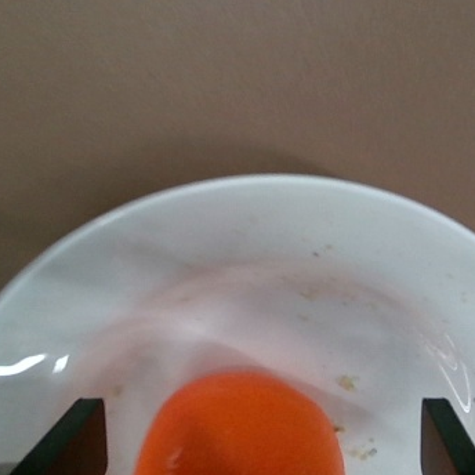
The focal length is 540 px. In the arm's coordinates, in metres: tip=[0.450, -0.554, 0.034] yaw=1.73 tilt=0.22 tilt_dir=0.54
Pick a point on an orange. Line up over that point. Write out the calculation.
Orange: pixel (239, 457)
Spot straight below the gripper: (262, 341)
Offset right in the picture ~ -0.008 m
Offset up in the picture ~ -0.015 m
Picture right, in the arm's axes = (cos(yaw), sin(yaw)) = (cos(1.73), sin(1.73)) = (-0.159, 0.987)
Picture up, in the arm's axes = (-sin(yaw), cos(yaw)) = (-0.987, -0.159)
Move = offset right * picture right + offset up * picture up = -0.008 * (-0.159, 0.987) + (-0.015) * (-0.987, -0.159) = (0.016, -0.006) m
Target = tip + move = (0.450, -0.554) + (0.016, -0.006) = (0.466, -0.560) m
Length of the move = sqrt(0.016**2 + (-0.006)**2) = 0.017 m
Lined up already (within 0.02 m)? 0.017 < 0.02, so yes
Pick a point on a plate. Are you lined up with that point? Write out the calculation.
Plate: pixel (267, 243)
Spot straight below the gripper: (262, 341)
Offset right in the picture ~ 0.003 m
Offset up in the picture ~ 0.043 m
Picture right, in the arm's axes = (cos(yaw), sin(yaw)) = (cos(1.73), sin(1.73)) = (-0.159, 0.987)
Picture up, in the arm's axes = (-sin(yaw), cos(yaw)) = (-0.987, -0.159)
Move = offset right * picture right + offset up * picture up = 0.003 * (-0.159, 0.987) + 0.043 * (-0.987, -0.159) = (-0.043, -0.004) m
Target = tip + move = (0.450, -0.554) + (-0.043, -0.004) = (0.407, -0.558) m
Length of the move = sqrt((-0.043)**2 + (-0.004)**2) = 0.043 m
Lined up (within 0.02 m)? 0.043 >= 0.02, so no
